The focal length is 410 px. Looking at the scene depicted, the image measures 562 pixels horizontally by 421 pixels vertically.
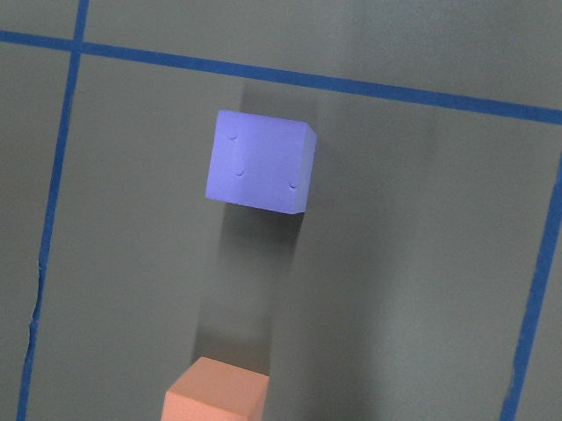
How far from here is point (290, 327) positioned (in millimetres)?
322

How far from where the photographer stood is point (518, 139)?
28.7 cm

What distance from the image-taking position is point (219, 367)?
0.324 m

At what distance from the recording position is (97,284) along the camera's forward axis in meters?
0.357

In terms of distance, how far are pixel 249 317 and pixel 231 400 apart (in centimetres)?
6.4

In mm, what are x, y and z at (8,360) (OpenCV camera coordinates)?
(-255, 142, 377)

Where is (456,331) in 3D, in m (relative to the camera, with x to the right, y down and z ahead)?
(0.129, 0.090, 0.298)

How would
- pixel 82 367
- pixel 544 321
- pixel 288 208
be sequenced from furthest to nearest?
pixel 82 367 → pixel 544 321 → pixel 288 208

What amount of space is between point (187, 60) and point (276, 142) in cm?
13.5

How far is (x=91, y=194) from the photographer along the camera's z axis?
1.170 feet

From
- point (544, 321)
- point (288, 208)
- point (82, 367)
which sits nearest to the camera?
point (288, 208)

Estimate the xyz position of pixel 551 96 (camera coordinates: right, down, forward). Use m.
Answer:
(0.189, -0.079, 0.282)

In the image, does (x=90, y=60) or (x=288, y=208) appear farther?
(x=90, y=60)

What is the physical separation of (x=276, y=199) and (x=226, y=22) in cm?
16.7

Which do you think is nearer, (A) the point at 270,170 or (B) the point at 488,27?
(A) the point at 270,170

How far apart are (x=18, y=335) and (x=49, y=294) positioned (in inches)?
2.10

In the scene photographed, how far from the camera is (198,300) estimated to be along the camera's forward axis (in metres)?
0.338

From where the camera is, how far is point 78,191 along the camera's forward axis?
359 millimetres

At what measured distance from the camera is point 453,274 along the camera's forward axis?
29.7 centimetres

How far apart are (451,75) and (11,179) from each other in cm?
38.8

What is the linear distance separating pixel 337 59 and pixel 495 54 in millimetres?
113

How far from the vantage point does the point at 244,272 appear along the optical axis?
0.329 metres
